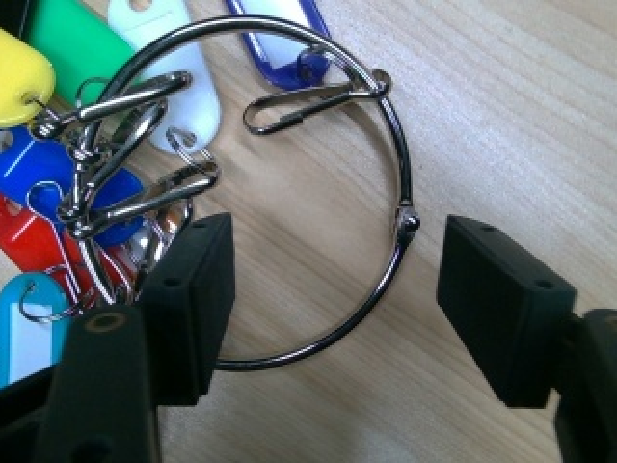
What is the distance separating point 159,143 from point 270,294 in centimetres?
5.1

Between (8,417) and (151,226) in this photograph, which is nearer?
(8,417)

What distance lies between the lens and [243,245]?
0.116m

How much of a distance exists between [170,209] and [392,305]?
0.218ft

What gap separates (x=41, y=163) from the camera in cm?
10.3

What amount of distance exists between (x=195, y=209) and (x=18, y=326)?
50 mm

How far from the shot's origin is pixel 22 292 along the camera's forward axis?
99 mm

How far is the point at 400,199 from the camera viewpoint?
4.55 inches

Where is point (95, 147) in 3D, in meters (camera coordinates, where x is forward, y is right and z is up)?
(0.095, -0.049, 0.019)

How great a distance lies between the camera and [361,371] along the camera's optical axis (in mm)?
120

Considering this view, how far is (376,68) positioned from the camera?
4.57 inches

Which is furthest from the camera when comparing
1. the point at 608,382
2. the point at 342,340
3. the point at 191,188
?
the point at 342,340

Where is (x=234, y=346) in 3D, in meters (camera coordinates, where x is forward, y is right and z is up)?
(0.117, -0.021, -0.032)

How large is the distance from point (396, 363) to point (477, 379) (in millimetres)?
24

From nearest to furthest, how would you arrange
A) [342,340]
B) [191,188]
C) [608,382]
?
[608,382]
[191,188]
[342,340]

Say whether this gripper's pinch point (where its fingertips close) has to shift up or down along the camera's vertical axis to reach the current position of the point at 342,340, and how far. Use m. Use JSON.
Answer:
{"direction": "down", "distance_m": 0.024}

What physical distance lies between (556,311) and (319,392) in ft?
0.234

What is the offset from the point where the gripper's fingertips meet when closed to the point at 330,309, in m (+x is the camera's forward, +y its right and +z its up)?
(0.006, -0.001, -0.016)

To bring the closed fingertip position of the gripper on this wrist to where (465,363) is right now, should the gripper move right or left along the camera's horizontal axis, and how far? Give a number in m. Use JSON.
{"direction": "right", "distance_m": 0.038}

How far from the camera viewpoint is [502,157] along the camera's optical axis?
11.9 centimetres

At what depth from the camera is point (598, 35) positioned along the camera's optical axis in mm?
120

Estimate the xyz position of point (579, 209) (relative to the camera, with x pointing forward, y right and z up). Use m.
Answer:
(0.121, 0.078, 0.006)

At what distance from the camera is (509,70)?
0.389ft

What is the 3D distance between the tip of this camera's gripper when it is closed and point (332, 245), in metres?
0.006

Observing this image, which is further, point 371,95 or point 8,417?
point 371,95

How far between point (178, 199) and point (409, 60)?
7.3 cm

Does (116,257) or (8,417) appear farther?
(116,257)
